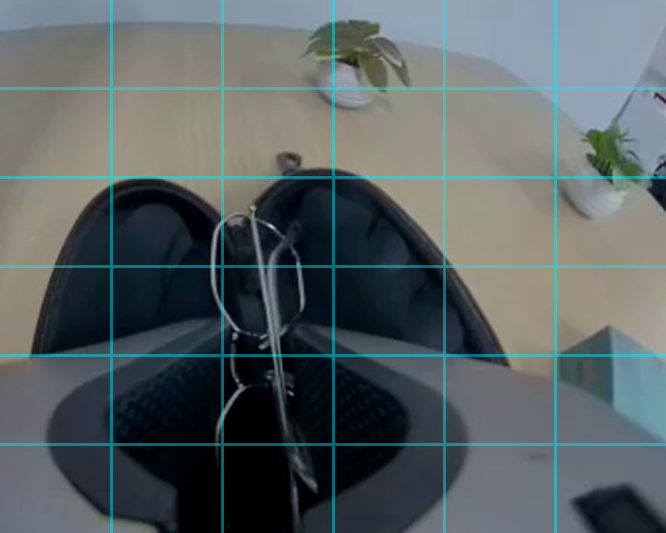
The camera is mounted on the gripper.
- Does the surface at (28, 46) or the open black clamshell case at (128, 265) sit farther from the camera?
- That's the surface at (28, 46).
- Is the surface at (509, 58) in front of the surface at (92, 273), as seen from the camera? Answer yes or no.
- no
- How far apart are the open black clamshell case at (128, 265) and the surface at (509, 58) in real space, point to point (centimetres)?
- Somewhere around 96.2 centimetres.
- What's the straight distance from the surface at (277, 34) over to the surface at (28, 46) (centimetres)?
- About 35.7 centimetres, straight-line.
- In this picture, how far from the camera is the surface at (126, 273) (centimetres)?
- Close to 10.5 centimetres.
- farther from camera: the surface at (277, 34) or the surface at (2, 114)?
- The surface at (277, 34), by depth.
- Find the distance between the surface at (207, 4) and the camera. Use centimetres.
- That's 33.2 centimetres.
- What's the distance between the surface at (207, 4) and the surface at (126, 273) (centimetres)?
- Approximately 49.4 centimetres.
